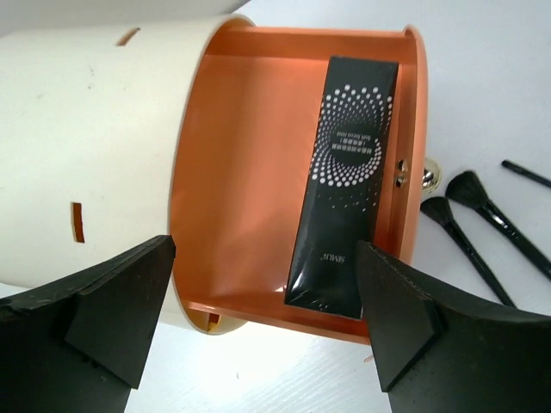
(1) After a quarter turn to the right, which edge would the brushes be closer to, the top or bottom?
Solution: bottom
(2) Suppose a check flags an error unless the brushes sits right of the gripper from the camera's view. Would the check pass?
Solution: yes
